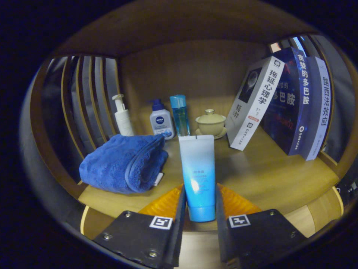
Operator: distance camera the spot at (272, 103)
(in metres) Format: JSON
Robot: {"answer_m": 0.230}
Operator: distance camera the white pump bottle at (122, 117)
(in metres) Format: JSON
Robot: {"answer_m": 0.331}
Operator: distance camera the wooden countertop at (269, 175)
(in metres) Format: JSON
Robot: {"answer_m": 0.148}
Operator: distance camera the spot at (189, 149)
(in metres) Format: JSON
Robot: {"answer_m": 0.120}
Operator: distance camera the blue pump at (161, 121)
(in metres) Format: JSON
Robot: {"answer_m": 0.343}
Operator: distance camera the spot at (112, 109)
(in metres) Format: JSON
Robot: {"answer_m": 0.339}
